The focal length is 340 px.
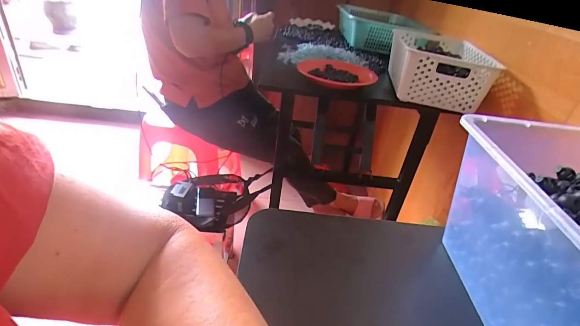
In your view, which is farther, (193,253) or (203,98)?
(203,98)

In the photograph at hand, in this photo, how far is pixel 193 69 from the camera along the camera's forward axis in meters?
0.992

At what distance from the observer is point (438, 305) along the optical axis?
41.1 centimetres

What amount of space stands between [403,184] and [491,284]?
0.695 metres

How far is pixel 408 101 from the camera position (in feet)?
2.595

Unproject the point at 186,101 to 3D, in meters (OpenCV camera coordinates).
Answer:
(-0.327, -0.195, 1.065)

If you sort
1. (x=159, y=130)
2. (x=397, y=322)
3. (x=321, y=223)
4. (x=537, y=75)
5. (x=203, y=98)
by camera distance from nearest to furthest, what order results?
(x=321, y=223) → (x=397, y=322) → (x=537, y=75) → (x=203, y=98) → (x=159, y=130)

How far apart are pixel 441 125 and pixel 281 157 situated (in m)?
0.531

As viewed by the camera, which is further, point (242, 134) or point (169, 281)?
point (242, 134)

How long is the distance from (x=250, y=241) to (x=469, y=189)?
22.8 centimetres

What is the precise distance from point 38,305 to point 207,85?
895 mm

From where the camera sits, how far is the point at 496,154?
0.279 metres

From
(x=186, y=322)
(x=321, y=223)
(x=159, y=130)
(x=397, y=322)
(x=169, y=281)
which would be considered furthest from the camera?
(x=159, y=130)

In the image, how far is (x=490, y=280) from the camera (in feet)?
0.956

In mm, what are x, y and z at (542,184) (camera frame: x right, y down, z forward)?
(254, 22, 338)

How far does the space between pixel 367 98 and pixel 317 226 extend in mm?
536

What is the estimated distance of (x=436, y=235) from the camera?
0.398m

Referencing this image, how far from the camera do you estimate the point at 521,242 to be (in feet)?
0.820

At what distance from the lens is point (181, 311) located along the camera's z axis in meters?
0.215

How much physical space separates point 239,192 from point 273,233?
2.474 ft

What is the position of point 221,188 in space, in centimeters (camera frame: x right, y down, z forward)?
(-23.1, 8.6, 112.7)

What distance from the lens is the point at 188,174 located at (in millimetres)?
1144

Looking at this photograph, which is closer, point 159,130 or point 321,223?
point 321,223
